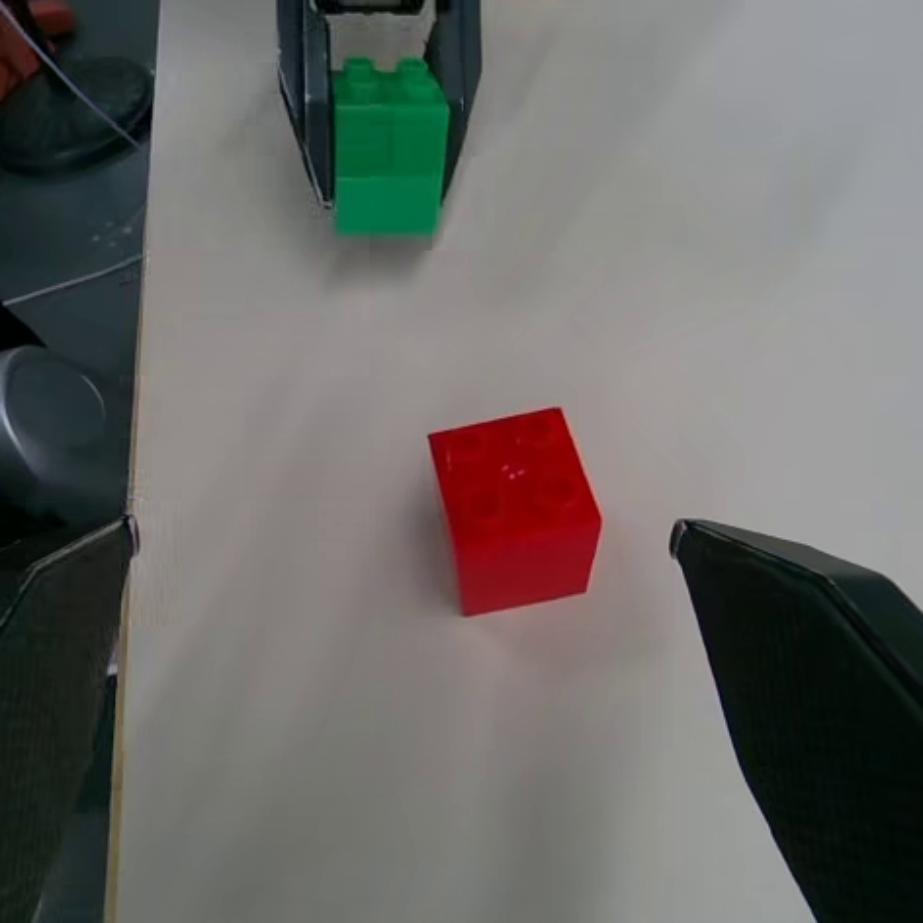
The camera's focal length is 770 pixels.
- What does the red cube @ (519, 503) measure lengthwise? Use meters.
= 0.044
